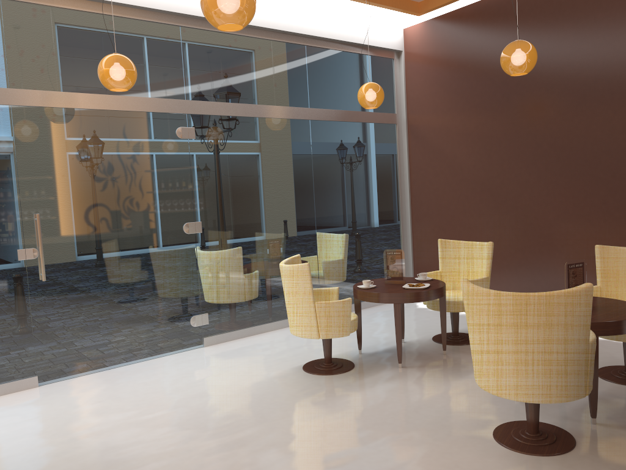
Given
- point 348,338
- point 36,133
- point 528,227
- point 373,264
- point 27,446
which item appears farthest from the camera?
point 373,264

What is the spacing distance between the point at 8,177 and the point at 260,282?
280 cm

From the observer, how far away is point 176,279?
5.67 m

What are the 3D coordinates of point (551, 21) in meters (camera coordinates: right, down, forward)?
(2.57, -2.31, 5.85)

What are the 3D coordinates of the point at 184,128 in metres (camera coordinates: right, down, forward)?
(-1.35, -1.12, 5.68)

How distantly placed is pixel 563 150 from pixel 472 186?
1265 mm

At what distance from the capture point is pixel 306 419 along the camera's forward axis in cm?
384

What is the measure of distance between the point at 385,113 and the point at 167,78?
3.15 metres

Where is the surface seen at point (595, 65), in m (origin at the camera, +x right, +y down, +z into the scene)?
(2.86, -1.71, 5.49)

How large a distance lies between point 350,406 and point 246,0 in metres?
2.84

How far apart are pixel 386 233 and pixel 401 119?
1641 mm

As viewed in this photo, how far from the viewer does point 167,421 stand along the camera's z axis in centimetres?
395

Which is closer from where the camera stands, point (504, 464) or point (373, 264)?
point (504, 464)

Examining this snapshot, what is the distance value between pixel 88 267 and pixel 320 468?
312 cm

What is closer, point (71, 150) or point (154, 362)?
point (71, 150)

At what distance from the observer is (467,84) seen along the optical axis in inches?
268

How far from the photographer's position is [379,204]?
7.48 metres

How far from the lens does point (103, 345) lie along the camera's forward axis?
523 centimetres

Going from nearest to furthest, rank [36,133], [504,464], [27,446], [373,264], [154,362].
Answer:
[504,464] < [27,446] < [36,133] < [154,362] < [373,264]

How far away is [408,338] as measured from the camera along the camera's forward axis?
18.9 ft

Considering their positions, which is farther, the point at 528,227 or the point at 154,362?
the point at 528,227

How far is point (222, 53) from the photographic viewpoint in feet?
19.5

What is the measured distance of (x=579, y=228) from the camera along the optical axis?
5.79 m
